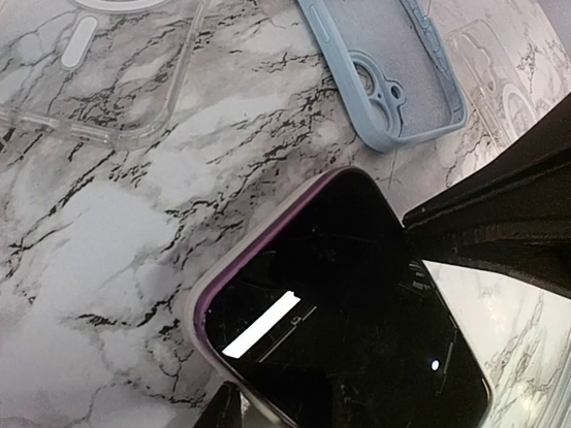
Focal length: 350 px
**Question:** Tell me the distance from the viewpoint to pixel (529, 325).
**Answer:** 17.9 cm

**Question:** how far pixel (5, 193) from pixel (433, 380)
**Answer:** 15.3 cm

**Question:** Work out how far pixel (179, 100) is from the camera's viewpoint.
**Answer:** 10.4 cm

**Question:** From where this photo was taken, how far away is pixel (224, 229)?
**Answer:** 10.5 cm

